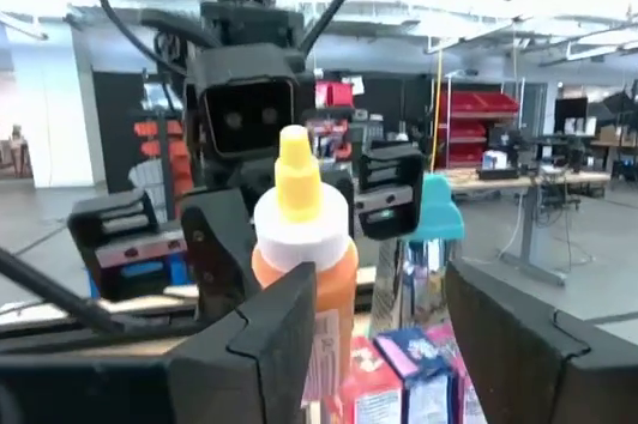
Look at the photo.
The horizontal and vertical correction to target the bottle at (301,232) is 2.3 cm to the left and 1.0 cm up.
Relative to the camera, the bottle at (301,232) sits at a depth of 11.3 cm.
